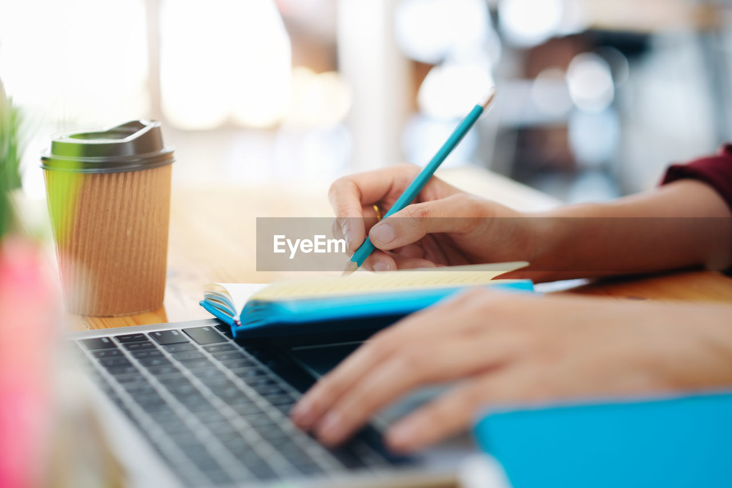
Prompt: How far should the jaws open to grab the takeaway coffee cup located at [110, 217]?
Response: Roughly 69 mm

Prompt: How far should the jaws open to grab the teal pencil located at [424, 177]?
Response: Roughly 8 mm

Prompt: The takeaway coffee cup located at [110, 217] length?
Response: Roughly 111 mm

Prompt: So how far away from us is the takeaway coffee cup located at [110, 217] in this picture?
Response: Roughly 640 mm

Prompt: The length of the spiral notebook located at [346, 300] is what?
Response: Roughly 168 mm

